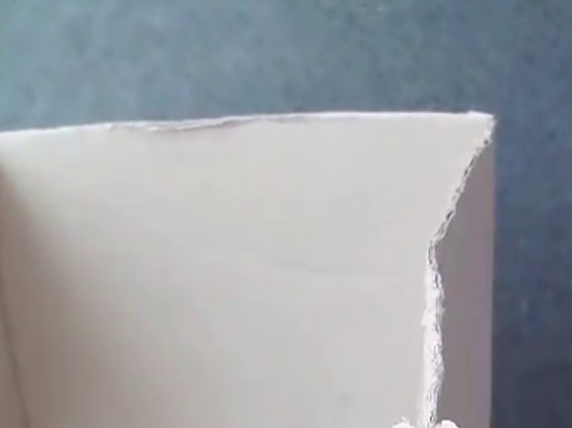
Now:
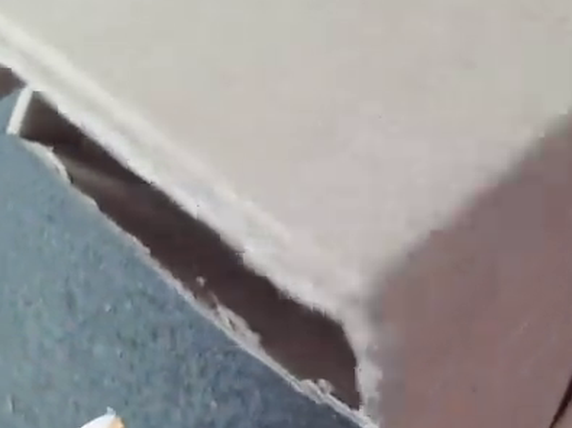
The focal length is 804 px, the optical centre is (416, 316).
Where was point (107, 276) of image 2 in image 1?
out of view
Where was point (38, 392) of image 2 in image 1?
out of view
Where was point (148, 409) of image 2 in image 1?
out of view
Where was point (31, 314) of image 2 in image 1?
out of view
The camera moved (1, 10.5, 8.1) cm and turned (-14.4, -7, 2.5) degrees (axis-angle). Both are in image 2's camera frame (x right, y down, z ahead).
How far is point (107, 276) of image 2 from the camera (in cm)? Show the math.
Same point in image 1: out of view, so can't triangulate
Depth ≈ 30.6 cm
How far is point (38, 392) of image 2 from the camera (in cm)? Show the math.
Same point in image 1: out of view, so can't triangulate
Depth ≈ 33.0 cm
